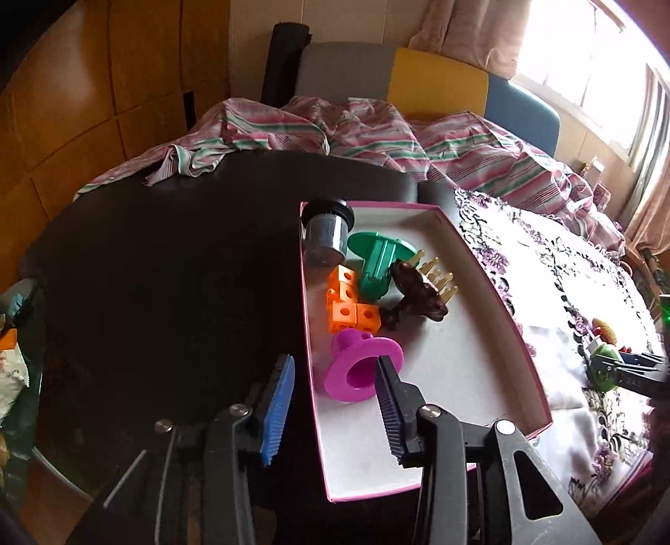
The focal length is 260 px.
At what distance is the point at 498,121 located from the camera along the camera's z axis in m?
0.667

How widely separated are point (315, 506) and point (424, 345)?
160 mm

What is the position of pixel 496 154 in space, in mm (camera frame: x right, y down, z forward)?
(465, -394, 540)

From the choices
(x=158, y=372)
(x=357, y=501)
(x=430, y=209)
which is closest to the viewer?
(x=357, y=501)

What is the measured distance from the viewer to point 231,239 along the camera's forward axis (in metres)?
0.301

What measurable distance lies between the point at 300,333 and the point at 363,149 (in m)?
0.548

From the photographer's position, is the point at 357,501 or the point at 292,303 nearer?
the point at 357,501

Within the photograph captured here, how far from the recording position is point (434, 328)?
22.6 centimetres

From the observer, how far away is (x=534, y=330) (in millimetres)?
236

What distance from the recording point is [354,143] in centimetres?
59.6

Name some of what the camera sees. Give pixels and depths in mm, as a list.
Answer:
- grey jar (327, 235): 237 mm
- pink-rimmed box (481, 335): 222 mm

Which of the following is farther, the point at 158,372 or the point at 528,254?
the point at 528,254

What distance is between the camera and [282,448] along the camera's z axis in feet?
0.522

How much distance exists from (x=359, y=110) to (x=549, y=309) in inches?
30.65

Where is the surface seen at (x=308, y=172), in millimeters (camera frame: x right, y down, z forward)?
(-45, -222, 436)

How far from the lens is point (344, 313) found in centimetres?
20.9

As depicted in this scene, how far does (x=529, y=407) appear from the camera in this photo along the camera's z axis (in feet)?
0.529

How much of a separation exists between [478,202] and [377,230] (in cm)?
27.0
